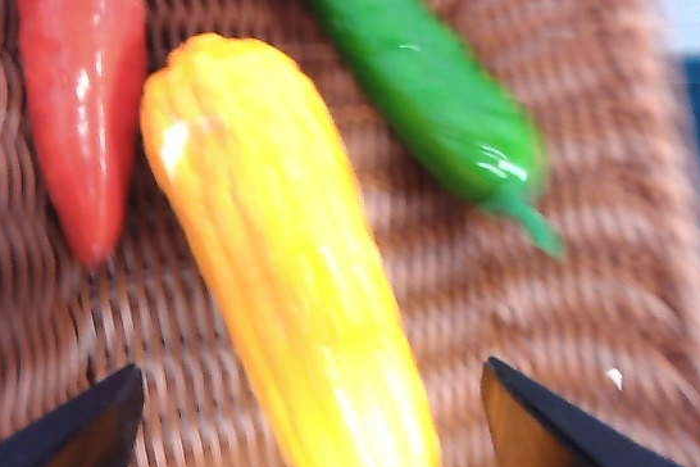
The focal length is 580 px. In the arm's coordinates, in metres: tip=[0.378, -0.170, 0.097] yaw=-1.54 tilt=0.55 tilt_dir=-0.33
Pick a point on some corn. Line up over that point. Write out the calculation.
Corn: pixel (294, 314)
Where the gripper would land: (304, 371)
Gap right in the image ≈ -0.004 m
Gap up in the image ≈ 0.013 m
Image right, in the arm's axes = (cos(yaw), sin(yaw)) = (cos(-1.54), sin(-1.54)) = (0.031, -1.000)
Image up, in the arm's axes = (-sin(yaw), cos(yaw)) = (1.000, 0.031)
Move = gap right · image right + gap up · image up = -0.004 · (0.031, -1.000) + 0.013 · (1.000, 0.031) = (0.013, 0.004) m
Target = tip + move = (0.378, -0.170) + (0.013, 0.004) = (0.391, -0.166) m
Distance to move = √(0.013² + 0.004²) = 0.014 m
Lined up before the move (within 0.02 m)? 0.014 < 0.02, so yes
